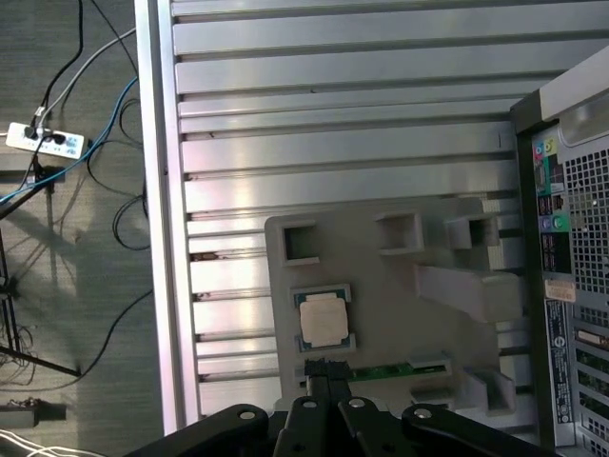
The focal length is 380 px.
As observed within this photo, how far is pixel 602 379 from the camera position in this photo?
1.047 ft

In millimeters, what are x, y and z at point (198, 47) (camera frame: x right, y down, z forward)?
(-106, -186, 374)

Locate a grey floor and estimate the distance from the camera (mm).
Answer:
[67,276], 1186 mm

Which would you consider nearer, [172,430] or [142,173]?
[172,430]

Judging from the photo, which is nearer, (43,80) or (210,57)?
(210,57)

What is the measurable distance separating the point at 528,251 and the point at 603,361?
0.11 m

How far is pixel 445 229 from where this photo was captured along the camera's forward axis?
1.215ft

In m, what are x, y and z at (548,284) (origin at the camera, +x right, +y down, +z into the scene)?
(0.231, 0.048, 0.353)

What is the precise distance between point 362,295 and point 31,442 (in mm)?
1364

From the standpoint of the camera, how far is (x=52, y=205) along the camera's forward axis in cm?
118.6

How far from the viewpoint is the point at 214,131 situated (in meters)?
0.38

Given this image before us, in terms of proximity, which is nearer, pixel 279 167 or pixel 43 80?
pixel 279 167

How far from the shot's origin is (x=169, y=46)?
372mm

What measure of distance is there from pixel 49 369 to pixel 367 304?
1.24 metres

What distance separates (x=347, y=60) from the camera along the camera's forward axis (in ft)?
1.24

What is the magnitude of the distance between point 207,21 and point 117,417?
124.1cm

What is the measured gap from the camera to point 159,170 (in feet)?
1.21

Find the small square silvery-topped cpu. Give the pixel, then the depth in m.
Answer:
(324,321), 0.350 m

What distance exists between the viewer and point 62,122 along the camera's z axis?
3.906 feet
